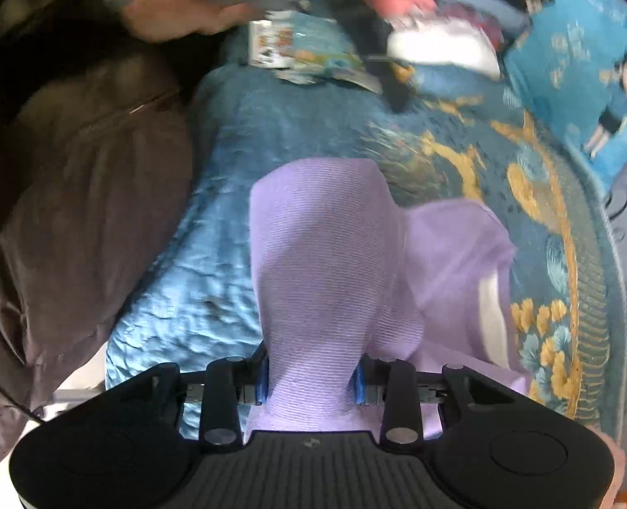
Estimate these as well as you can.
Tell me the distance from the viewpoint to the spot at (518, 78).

41.8 cm.

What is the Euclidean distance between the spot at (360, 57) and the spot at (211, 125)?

22.6 cm.

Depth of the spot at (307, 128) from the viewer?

32.9 cm.

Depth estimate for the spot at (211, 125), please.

31.0 cm.

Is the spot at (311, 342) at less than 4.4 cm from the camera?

No.

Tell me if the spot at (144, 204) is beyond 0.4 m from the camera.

No.

